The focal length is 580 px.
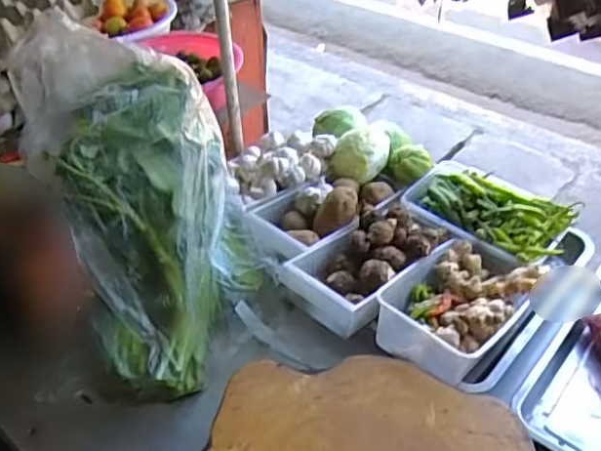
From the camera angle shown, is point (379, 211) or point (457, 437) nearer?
point (457, 437)

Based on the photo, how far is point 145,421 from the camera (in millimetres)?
799

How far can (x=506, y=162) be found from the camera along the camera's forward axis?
2.489m

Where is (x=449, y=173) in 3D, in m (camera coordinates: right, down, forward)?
(0.266, -0.094, 1.022)

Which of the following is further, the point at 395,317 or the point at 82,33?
the point at 82,33

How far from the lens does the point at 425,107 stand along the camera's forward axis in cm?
277.4

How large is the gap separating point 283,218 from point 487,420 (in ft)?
1.463

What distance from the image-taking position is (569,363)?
0.835m

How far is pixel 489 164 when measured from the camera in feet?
8.228

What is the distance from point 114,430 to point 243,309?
233 mm

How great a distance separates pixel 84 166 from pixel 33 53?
0.656ft

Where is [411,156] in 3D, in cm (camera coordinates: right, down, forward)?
(19.6, -12.2, 101.6)

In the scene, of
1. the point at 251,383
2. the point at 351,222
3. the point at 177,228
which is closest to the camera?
the point at 251,383

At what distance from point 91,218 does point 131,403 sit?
0.258 meters

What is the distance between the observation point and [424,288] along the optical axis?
85.4 centimetres

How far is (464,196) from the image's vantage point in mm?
947

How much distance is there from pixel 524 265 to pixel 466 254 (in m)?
0.086

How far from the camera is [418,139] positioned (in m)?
2.724

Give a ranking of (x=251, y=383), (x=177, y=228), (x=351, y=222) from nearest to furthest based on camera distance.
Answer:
(x=251, y=383) → (x=177, y=228) → (x=351, y=222)

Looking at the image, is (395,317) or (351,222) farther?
(351,222)

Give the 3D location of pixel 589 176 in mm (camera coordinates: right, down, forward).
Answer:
(1209, -206, 2351)

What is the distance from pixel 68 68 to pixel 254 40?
984 mm

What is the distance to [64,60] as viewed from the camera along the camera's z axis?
33.25 inches
